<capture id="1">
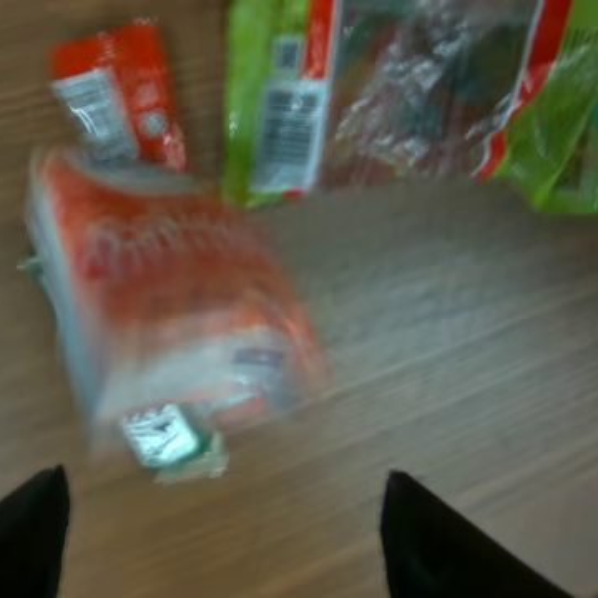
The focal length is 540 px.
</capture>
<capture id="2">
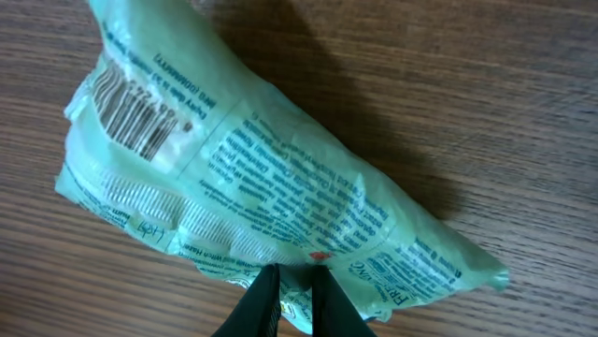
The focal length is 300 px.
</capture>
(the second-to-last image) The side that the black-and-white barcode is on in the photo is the left.
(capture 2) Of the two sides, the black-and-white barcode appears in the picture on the left.
